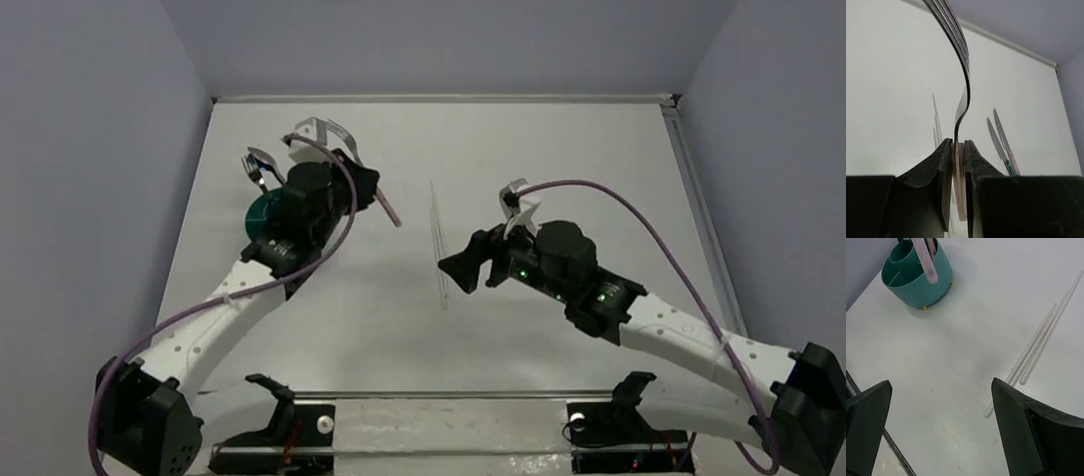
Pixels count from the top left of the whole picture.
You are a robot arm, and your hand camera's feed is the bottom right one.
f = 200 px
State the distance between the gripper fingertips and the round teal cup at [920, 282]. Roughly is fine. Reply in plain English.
Distance from the fingertips to the round teal cup at [920, 282]: 30 centimetres.

